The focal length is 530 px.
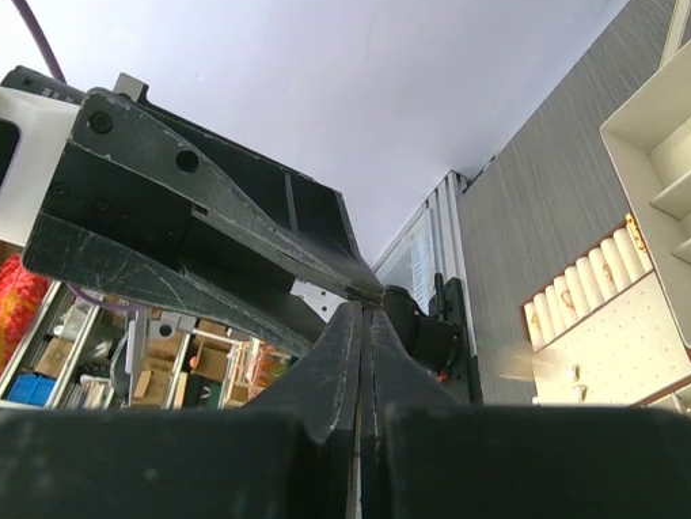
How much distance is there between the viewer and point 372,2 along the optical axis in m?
0.64

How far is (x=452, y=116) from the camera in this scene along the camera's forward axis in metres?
0.76

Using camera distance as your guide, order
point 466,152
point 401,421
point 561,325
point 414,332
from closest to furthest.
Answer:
1. point 401,421
2. point 561,325
3. point 414,332
4. point 466,152

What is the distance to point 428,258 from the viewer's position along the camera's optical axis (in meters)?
0.82

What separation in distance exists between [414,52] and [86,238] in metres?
0.59

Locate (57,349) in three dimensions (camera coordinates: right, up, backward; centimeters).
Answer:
(-153.6, -48.2, -290.8)

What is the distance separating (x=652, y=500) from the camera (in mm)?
30

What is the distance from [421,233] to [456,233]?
0.11m

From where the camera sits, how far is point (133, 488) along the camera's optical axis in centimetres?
3.2

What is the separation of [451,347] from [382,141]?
334 millimetres

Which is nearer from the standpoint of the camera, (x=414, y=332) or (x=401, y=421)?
(x=401, y=421)

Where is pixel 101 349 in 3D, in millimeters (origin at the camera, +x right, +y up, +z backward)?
(-1354, -501, -3014)

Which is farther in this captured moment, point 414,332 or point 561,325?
point 414,332

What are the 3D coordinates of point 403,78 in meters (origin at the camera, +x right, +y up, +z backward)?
(0.080, 0.247, -0.717)

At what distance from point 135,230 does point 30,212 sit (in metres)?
0.04

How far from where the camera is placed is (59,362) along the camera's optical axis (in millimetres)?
2880

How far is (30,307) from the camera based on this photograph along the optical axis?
9.505 ft

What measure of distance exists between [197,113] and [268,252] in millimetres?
673

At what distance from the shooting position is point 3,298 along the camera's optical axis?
9.303 feet

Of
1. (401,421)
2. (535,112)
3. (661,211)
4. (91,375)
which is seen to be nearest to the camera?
(401,421)

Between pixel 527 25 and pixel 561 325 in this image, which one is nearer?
pixel 561 325

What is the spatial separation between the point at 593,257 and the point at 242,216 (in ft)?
1.27

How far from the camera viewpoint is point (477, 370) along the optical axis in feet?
2.03
